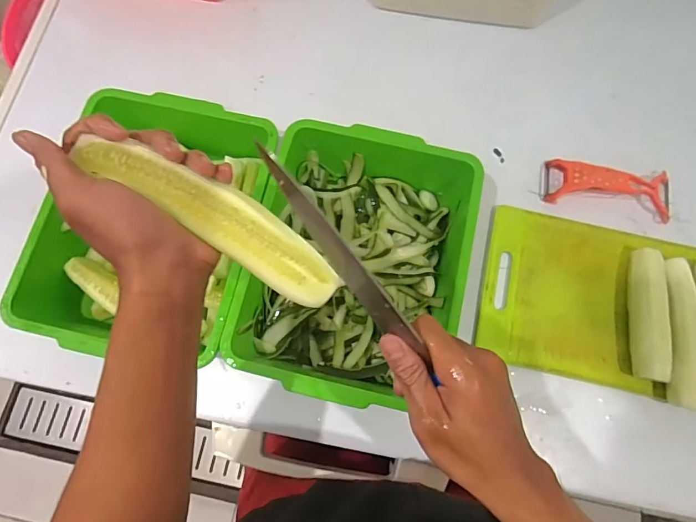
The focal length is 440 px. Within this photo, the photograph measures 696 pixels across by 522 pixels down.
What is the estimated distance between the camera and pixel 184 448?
309 mm

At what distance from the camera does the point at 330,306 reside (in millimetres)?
499

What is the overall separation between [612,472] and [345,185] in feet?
1.569

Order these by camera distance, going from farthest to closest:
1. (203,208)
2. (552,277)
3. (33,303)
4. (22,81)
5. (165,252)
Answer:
1. (22,81)
2. (552,277)
3. (33,303)
4. (203,208)
5. (165,252)

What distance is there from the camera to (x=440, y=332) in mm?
288

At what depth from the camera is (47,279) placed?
49.0 cm

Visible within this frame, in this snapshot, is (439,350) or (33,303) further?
(33,303)

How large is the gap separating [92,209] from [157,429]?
0.471 ft

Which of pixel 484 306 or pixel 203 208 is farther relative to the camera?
pixel 484 306

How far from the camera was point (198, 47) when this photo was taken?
760mm

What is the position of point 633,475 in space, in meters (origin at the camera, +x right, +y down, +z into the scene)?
(0.338, 0.254, 0.517)

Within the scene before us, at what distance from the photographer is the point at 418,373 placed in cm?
29.2

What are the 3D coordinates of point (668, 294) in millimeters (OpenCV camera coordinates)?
(390, 41, 531)

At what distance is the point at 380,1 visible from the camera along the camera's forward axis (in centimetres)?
68.5

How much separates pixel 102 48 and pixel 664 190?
0.894m

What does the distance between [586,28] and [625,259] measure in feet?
1.360

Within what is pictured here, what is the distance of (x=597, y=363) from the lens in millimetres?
539

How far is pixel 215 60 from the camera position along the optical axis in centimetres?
77.4

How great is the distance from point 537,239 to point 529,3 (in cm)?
35.2

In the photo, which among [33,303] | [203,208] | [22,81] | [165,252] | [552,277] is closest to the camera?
[165,252]

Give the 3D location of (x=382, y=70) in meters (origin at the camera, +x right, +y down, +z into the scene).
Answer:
(0.059, -0.326, 0.745)

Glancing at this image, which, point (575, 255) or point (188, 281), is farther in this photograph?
point (575, 255)

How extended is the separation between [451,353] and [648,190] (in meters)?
0.489
